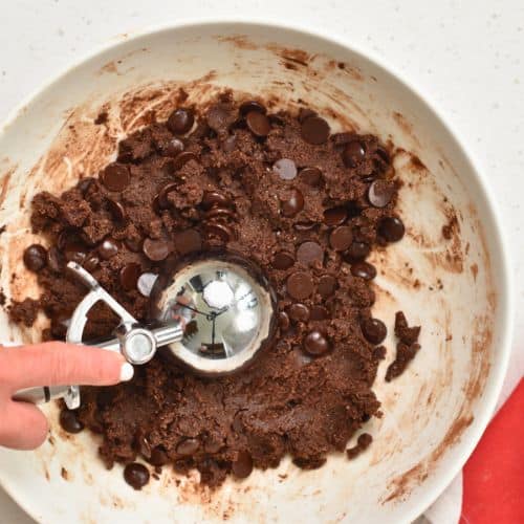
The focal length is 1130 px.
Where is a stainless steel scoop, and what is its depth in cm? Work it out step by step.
Position in the image: (186, 319)
Edges: (14, 396), (274, 296)
Size in pixels = √((274 - 14)² + (396 - 296)²) = 279 px
Actual size ≈ 12.0 cm
Distance from the camera = focal length · actual size / size in pixels = 1130 · 12.0 / 279 = 48.6 cm
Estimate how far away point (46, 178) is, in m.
0.483
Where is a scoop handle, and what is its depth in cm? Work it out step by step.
Position in the image: (109, 345)
Edges: (13, 399), (182, 326)
Size in pixels = √((182 - 13)² + (399 - 326)²) = 184 px
Actual size ≈ 7.1 cm
Distance from the camera = focal length · actual size / size in pixels = 1130 · 7.1 / 184 = 43.6 cm
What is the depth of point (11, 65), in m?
0.497
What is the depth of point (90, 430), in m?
0.492
